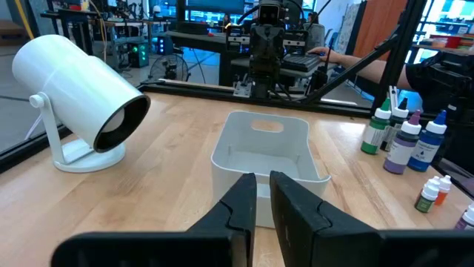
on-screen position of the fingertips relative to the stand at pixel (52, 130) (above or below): Below
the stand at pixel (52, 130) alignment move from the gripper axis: 0.271 metres left / 0.051 metres down
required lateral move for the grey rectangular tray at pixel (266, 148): Right
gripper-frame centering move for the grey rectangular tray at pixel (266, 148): 0.042 metres right / 0.122 metres down
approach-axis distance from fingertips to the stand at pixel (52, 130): 0.216 metres
